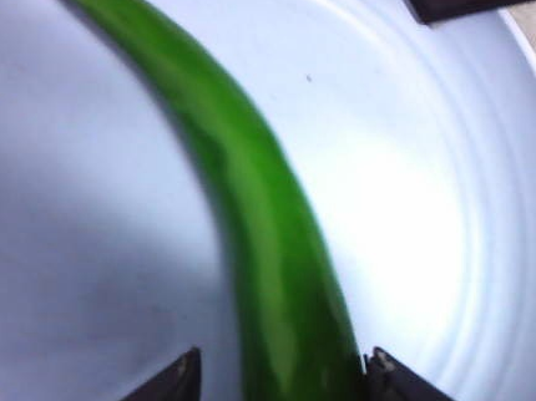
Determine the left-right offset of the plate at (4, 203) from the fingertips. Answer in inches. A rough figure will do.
Something like 4in to the left.
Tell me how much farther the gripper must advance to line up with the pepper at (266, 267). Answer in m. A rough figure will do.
Something like 0.06m.
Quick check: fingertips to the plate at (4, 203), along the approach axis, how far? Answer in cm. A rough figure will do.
8cm in the pointing direction.
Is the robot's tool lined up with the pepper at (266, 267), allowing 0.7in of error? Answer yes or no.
yes
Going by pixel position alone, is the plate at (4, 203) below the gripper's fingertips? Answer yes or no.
No.
